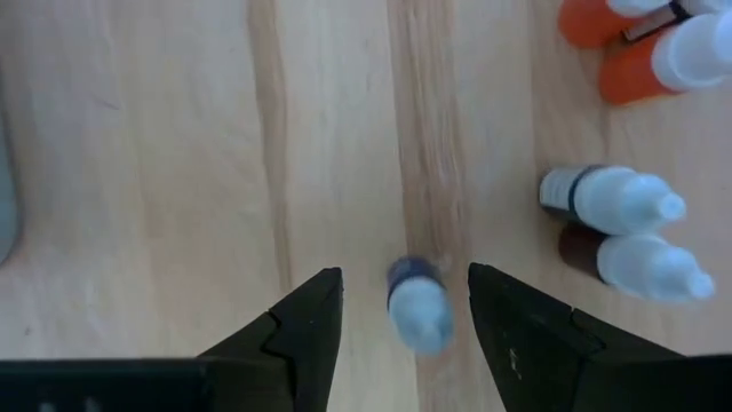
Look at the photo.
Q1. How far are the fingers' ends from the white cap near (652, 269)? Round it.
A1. 6 centimeters

